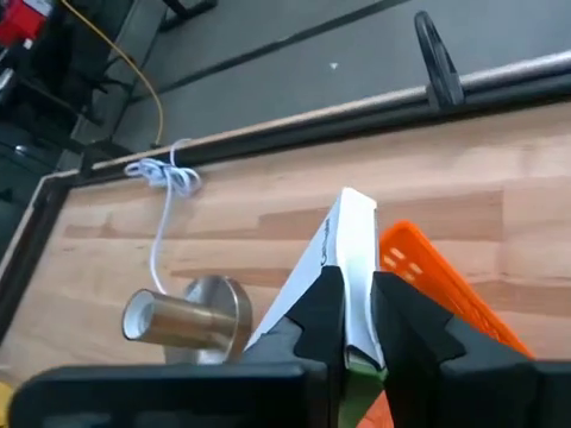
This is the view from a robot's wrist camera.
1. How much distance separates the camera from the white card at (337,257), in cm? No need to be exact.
about 12 centimeters
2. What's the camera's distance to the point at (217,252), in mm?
about 414 millimeters
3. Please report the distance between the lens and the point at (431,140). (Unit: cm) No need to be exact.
about 30 centimeters
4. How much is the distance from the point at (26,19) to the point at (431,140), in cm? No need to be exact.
about 253 centimeters
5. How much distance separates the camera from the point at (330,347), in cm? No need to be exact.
about 6 centimeters
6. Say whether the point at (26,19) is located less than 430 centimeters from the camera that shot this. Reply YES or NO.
YES
